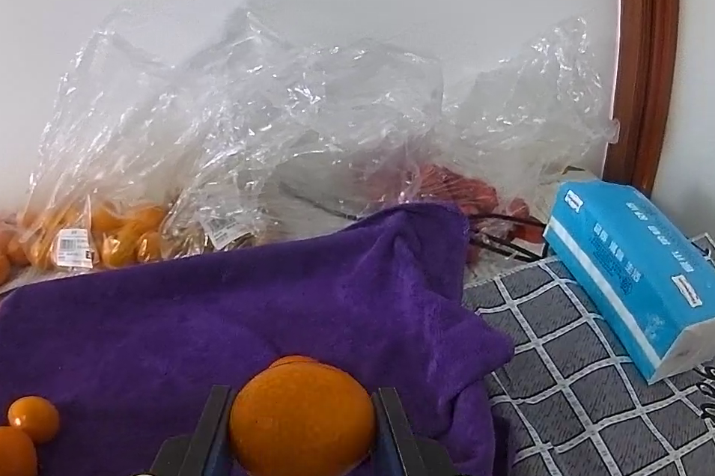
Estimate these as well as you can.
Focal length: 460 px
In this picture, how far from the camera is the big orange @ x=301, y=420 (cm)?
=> The big orange @ x=301, y=420 sits 9.7 centimeters from the camera.
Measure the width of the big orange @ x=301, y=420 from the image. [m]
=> Side to side, the width of the big orange @ x=301, y=420 is about 0.033 meters.
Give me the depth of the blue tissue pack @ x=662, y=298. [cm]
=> The camera sees the blue tissue pack @ x=662, y=298 at a depth of 21.4 centimeters.
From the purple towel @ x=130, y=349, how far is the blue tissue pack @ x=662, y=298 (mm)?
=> Measured point to point, the purple towel @ x=130, y=349 and the blue tissue pack @ x=662, y=298 are 362 millimeters apart.
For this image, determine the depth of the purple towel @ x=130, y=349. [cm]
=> From the viewpoint of this photo, the purple towel @ x=130, y=349 is 32.3 centimeters away.
